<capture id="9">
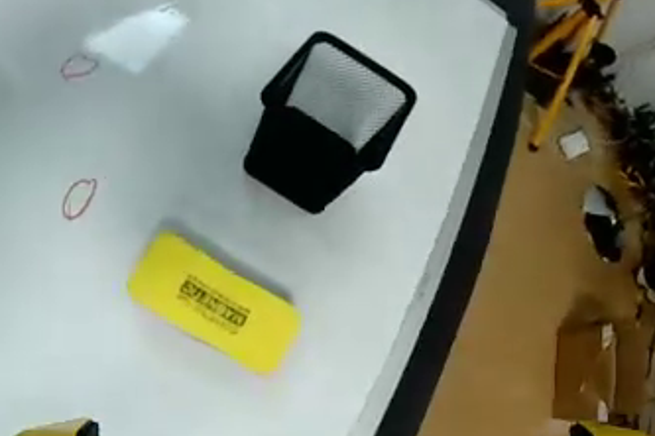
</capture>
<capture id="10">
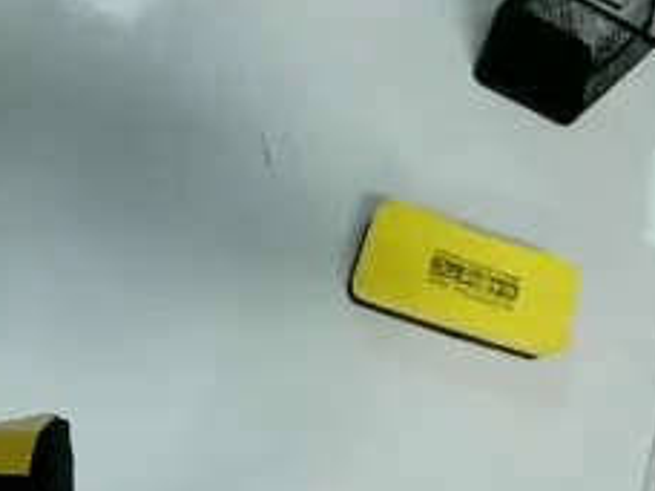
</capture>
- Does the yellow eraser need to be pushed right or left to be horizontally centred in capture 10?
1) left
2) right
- 1
